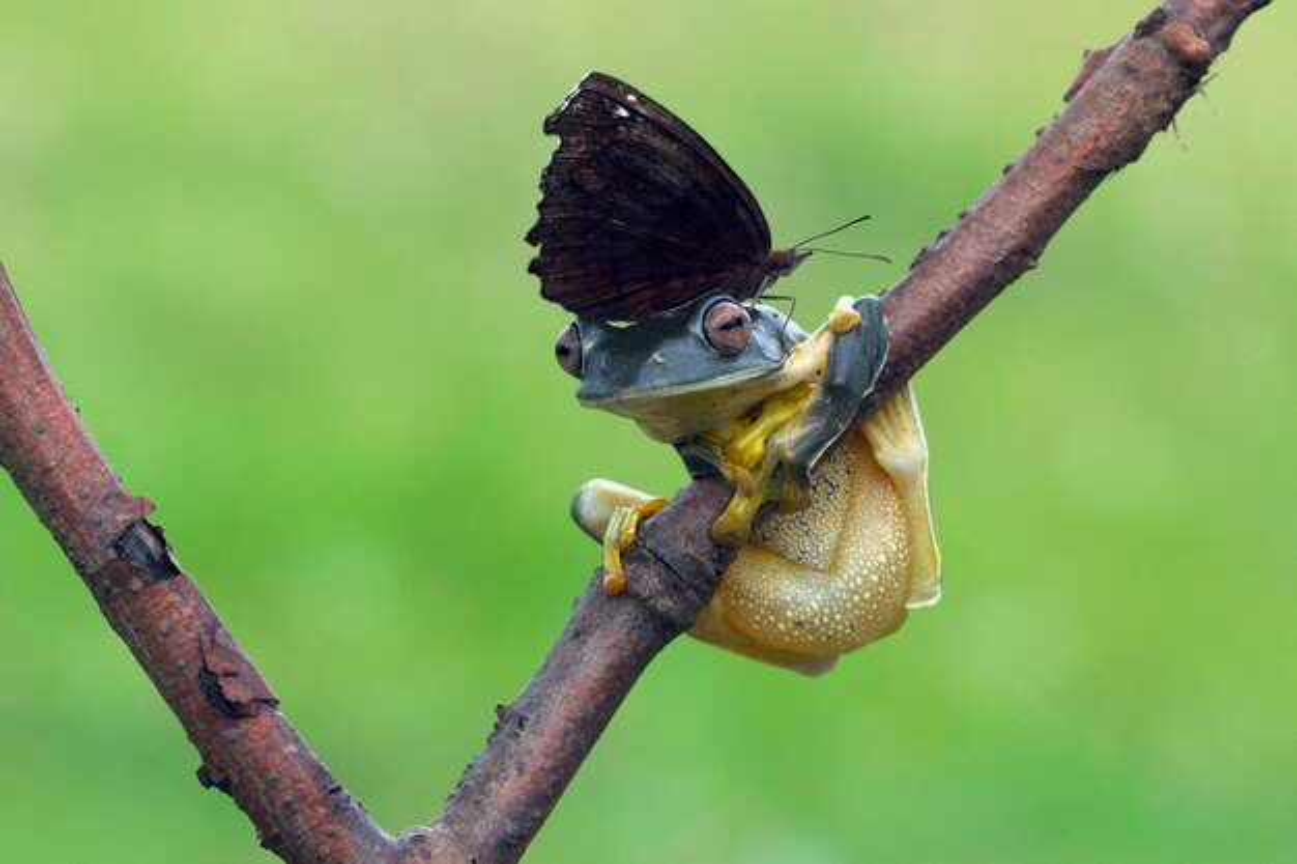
Input: distance camera the tree frog seen at column 775, row 458
Output: Maybe 0.393 m.
Input: How much distance separates the camera from the dark brown butterfly seen at column 643, row 212?
Output: Approximately 0.384 m.
